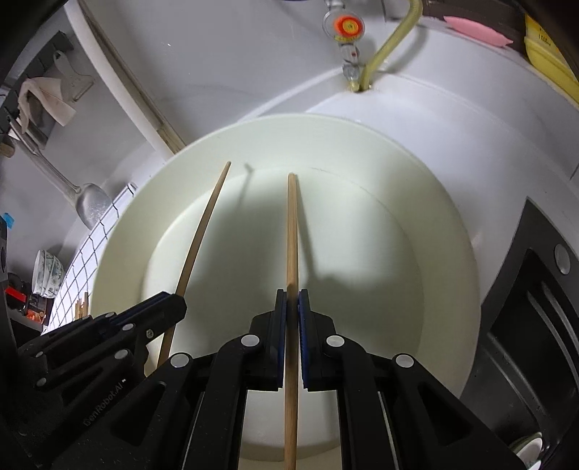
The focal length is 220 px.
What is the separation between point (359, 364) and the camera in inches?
2.59

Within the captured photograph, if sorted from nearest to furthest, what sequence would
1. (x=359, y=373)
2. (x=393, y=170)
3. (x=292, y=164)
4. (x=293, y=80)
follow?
(x=359, y=373)
(x=393, y=170)
(x=292, y=164)
(x=293, y=80)

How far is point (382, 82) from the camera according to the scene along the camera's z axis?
0.271 metres

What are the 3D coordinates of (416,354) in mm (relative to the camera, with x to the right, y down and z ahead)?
(79, 68, 111)

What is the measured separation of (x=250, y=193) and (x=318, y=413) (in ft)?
0.636

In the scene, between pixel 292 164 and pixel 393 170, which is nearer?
pixel 393 170

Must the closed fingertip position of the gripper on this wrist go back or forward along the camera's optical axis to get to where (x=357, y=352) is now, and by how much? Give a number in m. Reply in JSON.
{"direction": "back", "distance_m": 0.057}

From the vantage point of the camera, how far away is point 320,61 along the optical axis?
0.259m

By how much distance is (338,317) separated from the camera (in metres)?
0.139

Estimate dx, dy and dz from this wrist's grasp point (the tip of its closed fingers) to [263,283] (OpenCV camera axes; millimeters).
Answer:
(-21, -8, 36)

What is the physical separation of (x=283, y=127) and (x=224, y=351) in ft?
0.578

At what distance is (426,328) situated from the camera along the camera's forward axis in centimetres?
11.2

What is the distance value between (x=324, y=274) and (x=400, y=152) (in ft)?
0.321

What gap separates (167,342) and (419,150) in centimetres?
30.4

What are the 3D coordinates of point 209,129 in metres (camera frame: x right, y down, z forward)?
(-0.105, -0.150, 0.248)

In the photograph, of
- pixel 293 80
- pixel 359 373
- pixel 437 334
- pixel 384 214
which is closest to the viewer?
pixel 359 373

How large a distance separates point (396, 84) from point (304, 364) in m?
0.383

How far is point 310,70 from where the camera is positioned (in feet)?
0.863

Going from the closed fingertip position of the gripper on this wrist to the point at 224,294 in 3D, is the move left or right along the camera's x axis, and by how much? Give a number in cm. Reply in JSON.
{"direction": "left", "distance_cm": 5.4}

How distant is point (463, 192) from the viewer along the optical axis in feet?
0.574

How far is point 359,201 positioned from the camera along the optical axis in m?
0.173

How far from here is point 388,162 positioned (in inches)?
5.26

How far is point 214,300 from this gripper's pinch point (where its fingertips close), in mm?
76

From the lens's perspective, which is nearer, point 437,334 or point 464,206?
point 437,334

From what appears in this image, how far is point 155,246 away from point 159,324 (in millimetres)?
142

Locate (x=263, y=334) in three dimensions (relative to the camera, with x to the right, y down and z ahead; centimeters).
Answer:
(-1.1, 3.6, 8.4)

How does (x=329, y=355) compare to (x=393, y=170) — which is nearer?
(x=329, y=355)
